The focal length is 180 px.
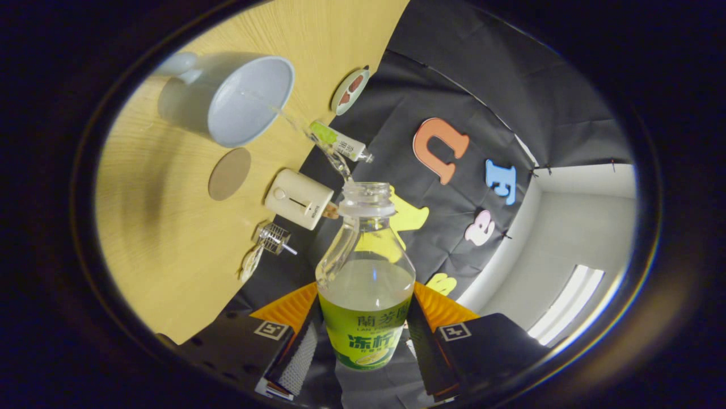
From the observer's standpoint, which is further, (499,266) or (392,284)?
(499,266)

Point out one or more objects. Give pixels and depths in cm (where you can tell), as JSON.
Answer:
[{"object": "small green-and-white tube", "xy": [339, 142], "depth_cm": 47.7}, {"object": "bottle", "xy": [366, 272], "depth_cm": 9.6}, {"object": "round brown coaster", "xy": [229, 174]}, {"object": "white cup", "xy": [244, 102]}, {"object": "small round dish", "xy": [350, 91]}, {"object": "worktop", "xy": [159, 227]}]

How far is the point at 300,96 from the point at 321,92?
86 millimetres

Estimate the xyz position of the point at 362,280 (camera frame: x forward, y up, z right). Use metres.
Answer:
(0.095, -0.046, -0.003)

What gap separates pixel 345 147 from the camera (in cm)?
49.0

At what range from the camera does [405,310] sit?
10.2 cm

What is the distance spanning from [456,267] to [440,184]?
61.2 centimetres

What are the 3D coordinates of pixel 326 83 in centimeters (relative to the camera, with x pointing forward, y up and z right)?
(36.8, 38.2, -11.0)

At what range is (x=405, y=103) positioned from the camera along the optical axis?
26.36 inches

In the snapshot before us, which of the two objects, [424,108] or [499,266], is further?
[499,266]

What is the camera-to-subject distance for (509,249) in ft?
3.807

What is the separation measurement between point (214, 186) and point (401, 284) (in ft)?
1.175

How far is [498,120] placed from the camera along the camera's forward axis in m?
0.764

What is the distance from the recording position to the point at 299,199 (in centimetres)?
47.9

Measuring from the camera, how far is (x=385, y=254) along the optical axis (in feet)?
0.336

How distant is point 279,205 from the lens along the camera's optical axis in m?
0.480

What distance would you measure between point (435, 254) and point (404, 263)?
937 mm

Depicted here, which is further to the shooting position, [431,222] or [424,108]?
[431,222]
